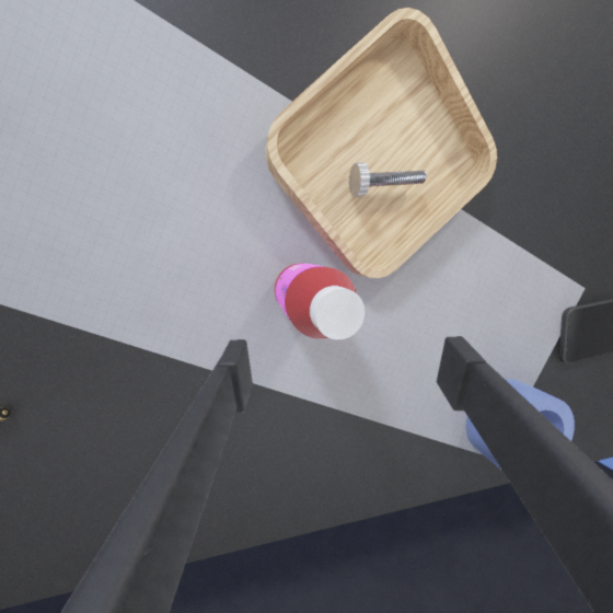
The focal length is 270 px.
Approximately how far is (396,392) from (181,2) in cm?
40.2

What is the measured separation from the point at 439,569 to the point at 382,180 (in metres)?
0.636

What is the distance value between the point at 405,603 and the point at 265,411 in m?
0.435

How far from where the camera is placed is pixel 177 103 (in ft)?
0.723

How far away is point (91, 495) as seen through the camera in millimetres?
262

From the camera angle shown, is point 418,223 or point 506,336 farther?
point 506,336

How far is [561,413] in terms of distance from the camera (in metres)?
0.316

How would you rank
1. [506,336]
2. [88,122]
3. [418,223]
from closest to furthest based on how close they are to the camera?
[88,122] < [418,223] < [506,336]

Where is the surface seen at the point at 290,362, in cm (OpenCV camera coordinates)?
(-1.6, 5.8, 28.2)

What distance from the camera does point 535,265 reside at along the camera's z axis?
32.9 centimetres

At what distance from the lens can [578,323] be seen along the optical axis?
35.1cm

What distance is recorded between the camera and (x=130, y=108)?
21.4 cm

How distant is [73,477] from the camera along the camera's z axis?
0.839 feet

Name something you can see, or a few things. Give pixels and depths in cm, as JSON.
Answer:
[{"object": "bottle", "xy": [323, 307], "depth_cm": 15.5}, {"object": "tray", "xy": [386, 128], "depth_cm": 25.8}, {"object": "phone", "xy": [586, 331], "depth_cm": 35.6}, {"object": "bolt", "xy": [381, 178], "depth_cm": 24.6}]

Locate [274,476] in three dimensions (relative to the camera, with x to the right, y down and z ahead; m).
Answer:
(-0.036, 0.188, 0.303)

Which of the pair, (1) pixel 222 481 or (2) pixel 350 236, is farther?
(1) pixel 222 481

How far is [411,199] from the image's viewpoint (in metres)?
0.276

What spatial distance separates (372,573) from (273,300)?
0.531 meters
